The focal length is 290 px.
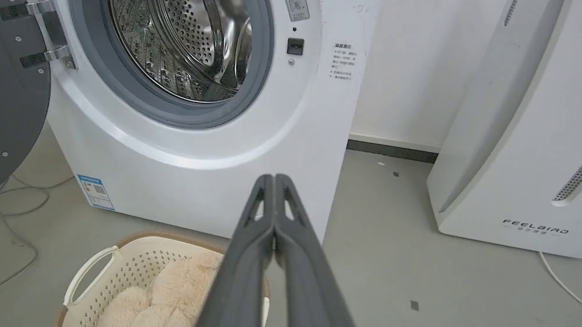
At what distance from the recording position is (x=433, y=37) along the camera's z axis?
77.8cm

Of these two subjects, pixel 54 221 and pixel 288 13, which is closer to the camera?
pixel 288 13

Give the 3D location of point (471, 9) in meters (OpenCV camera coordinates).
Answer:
(0.444, -0.379, 0.724)

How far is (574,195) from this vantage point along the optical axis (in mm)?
601

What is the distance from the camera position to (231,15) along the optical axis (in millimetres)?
734

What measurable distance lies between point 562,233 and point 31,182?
141.6cm

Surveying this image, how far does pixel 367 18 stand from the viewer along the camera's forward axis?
1.133ft

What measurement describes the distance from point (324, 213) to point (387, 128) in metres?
0.524

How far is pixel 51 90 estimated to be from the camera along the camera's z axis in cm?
45.9

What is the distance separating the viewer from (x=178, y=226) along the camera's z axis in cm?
69.6

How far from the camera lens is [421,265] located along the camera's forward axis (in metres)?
0.692

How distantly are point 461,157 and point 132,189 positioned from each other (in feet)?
2.518

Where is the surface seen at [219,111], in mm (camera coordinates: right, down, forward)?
(-121, -90, 481)

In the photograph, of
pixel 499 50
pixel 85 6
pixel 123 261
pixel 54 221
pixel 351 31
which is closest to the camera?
pixel 351 31

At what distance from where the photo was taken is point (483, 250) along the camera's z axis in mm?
737

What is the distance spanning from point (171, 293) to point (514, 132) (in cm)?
67.4

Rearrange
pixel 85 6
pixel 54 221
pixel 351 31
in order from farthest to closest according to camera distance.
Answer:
pixel 54 221 → pixel 85 6 → pixel 351 31

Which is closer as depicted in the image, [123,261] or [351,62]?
[351,62]

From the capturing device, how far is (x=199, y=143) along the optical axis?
1.735 ft

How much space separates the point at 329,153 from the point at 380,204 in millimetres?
442

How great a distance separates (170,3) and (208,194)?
20.54 inches

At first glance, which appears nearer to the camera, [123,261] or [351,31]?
[351,31]

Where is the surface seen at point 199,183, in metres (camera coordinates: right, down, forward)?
(-0.185, 0.041, 0.570)
